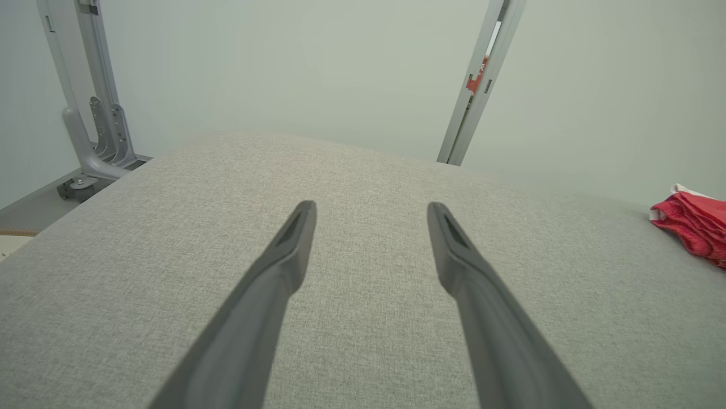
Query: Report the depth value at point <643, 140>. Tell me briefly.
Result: Somewhere near 75.5 cm.
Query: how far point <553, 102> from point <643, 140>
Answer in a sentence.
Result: I'd say 30.9 cm.
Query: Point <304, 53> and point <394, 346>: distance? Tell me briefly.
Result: 70.9 cm or so.
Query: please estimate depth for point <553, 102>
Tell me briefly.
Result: About 72.4 cm.
